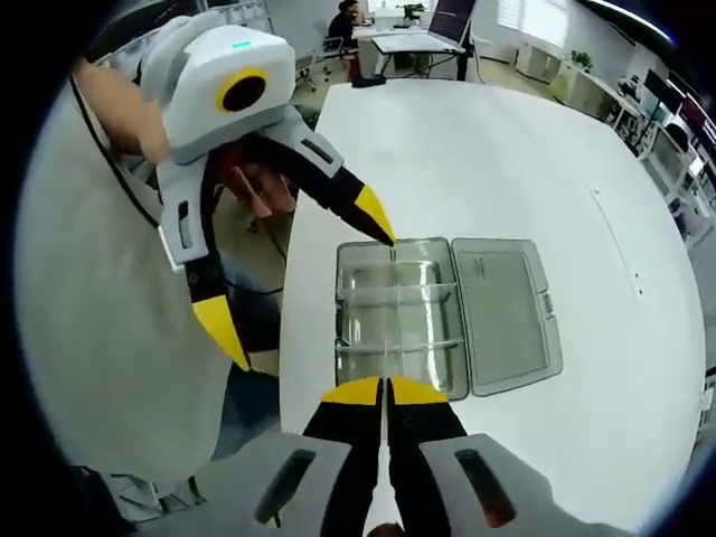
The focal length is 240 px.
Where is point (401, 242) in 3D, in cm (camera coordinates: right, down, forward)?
(2.6, -3.1, 24.3)

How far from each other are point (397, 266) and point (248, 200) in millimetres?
180

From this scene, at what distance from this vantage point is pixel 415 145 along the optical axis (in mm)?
379

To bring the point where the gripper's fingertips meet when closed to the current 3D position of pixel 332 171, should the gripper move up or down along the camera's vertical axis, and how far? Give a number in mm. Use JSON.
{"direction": "up", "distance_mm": 123}

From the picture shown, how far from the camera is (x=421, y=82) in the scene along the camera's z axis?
0.53m

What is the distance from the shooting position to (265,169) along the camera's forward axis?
5.92 inches

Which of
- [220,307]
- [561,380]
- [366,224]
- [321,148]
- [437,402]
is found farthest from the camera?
[561,380]

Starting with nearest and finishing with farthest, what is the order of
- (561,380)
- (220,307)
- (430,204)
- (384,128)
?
(220,307), (561,380), (430,204), (384,128)

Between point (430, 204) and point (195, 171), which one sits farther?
point (430, 204)

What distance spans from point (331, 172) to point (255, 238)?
1.30 meters

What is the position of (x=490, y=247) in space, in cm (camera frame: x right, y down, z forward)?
(13.3, -2.8, 25.1)

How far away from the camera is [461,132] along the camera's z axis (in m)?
0.40

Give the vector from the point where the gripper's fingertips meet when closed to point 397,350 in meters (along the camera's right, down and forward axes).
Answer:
(0.011, 0.028, 0.112)

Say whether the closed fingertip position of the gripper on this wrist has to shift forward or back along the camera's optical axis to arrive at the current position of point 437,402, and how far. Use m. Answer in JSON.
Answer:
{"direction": "back", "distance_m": 0.048}

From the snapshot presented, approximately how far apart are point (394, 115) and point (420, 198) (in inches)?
10.27

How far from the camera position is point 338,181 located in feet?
0.49

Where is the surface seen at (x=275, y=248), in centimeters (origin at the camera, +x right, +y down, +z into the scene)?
(-55.0, -12.5, 120.6)

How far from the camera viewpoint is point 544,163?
354mm

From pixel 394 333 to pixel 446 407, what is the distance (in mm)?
173

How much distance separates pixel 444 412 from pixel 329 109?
62.0cm

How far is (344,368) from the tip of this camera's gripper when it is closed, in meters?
0.10

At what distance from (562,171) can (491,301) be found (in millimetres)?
372

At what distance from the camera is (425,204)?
31.9cm

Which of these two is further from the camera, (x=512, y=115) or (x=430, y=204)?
(x=512, y=115)

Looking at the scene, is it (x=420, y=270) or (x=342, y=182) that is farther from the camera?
(x=420, y=270)

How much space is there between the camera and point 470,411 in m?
0.20

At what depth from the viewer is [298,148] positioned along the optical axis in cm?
13.3
